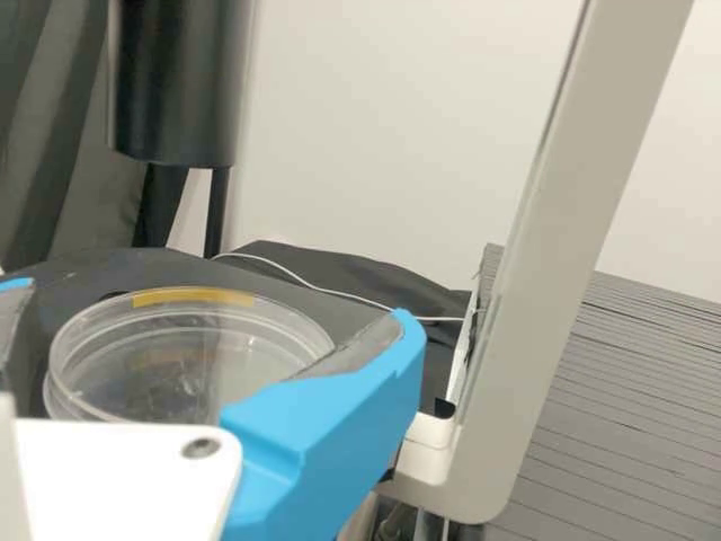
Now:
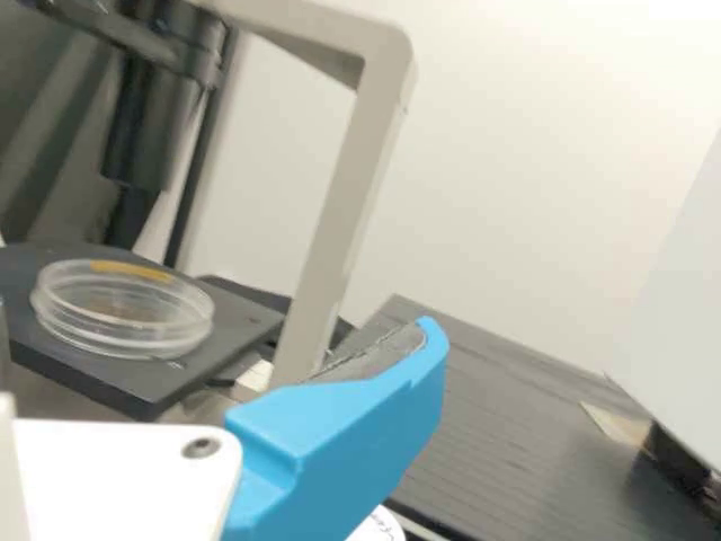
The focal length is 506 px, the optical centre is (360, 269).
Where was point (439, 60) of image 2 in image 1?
out of view
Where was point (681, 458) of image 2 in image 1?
out of view
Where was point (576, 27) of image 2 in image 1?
out of view
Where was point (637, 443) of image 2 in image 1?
out of view
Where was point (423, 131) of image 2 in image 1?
out of view
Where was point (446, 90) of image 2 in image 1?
out of view
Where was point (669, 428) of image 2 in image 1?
out of view
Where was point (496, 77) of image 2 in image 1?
out of view
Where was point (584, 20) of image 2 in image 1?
out of view
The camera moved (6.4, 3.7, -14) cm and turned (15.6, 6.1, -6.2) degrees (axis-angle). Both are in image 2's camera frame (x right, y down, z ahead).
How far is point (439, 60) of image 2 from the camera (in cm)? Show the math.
Same point in image 1: out of view, so can't triangulate
Depth by eye: about 89.1 cm
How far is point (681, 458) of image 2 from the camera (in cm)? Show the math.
Same point in image 1: out of view, so can't triangulate
Depth by eye: about 44.5 cm
